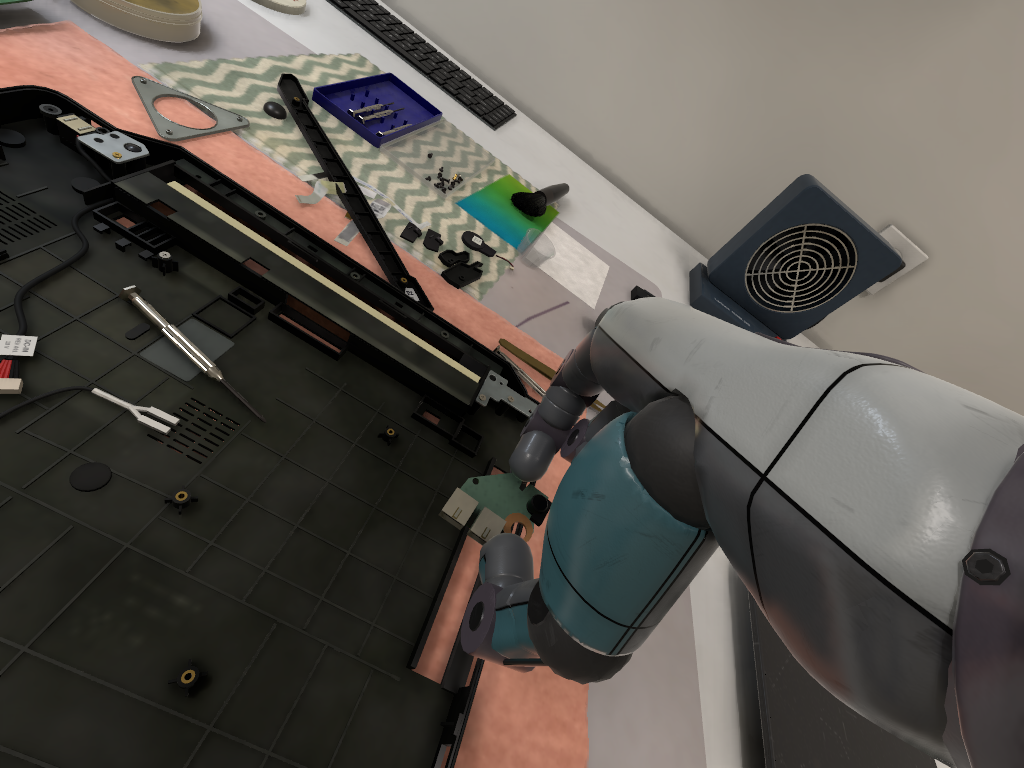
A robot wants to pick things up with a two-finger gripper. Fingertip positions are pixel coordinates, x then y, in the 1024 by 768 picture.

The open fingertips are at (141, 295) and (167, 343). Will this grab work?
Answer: No

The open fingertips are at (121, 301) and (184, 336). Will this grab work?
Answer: No

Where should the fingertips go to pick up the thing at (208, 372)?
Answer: [[127, 363], [210, 317]]

